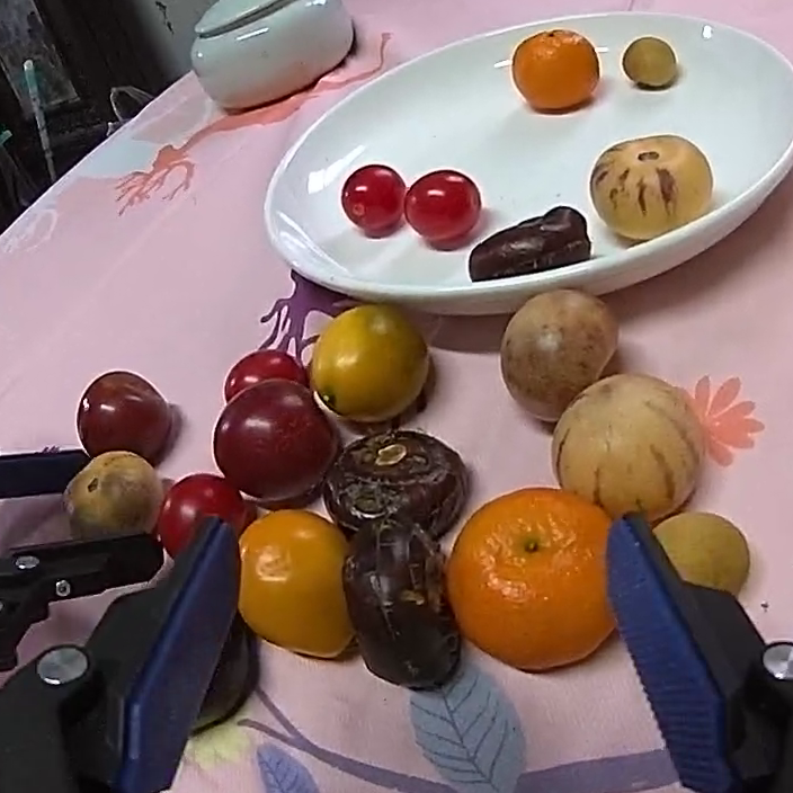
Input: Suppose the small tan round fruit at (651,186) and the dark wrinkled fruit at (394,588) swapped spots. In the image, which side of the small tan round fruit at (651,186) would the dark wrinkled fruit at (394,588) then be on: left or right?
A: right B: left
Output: A
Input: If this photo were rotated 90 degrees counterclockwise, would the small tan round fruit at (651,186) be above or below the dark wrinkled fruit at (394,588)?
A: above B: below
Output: A
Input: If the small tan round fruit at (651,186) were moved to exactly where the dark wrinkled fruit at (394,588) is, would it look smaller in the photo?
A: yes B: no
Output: B
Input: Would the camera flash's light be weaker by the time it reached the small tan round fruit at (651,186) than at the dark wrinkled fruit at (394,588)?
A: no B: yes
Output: B
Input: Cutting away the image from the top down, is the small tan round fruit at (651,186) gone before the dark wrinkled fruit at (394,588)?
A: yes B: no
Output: A
